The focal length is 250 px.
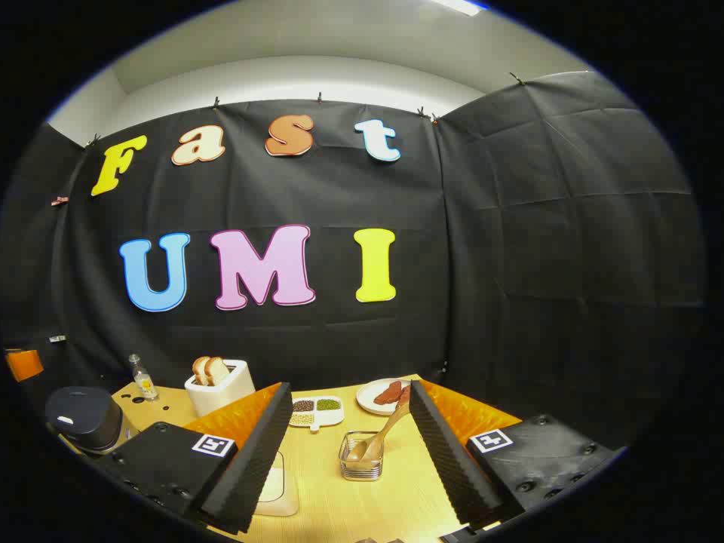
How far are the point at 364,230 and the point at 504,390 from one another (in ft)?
3.192

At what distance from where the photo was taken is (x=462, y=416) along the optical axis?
0.086m

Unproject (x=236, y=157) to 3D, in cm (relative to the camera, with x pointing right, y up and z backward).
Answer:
(-49.5, 53.0, -77.5)

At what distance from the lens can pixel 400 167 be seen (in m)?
1.044

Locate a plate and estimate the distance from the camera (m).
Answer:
[368, 397], 0.655 m

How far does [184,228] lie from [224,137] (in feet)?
1.569

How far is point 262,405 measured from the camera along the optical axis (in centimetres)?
10.1

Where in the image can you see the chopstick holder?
(363, 473)

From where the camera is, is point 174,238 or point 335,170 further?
point 335,170

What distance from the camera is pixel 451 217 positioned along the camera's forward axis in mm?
1105

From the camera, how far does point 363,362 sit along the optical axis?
0.912 metres

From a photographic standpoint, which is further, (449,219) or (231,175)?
(449,219)

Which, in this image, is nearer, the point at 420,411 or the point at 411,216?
the point at 420,411

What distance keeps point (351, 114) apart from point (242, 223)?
835 millimetres

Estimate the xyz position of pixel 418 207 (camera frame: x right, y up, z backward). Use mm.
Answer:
(260, 330, -1053)

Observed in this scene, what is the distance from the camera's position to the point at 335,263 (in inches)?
35.47

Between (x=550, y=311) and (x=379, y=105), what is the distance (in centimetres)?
142.6

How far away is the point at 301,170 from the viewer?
876 mm

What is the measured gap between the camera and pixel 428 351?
1022 mm
